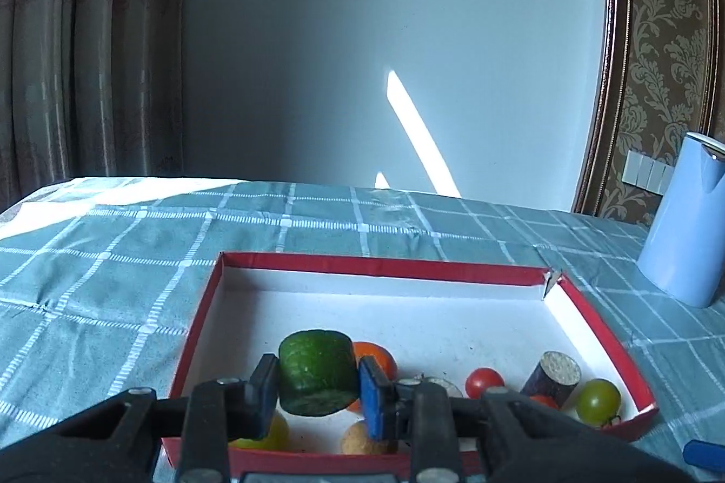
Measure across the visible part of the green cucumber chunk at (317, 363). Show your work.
Physical size ≈ 3.1 cm
Edges: (316, 329), (319, 416)
Size in the image = √((319 - 316)² + (416 - 329)²) = 87 px
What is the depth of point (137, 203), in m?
0.505
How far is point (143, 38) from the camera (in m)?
0.942
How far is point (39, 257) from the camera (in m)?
0.356
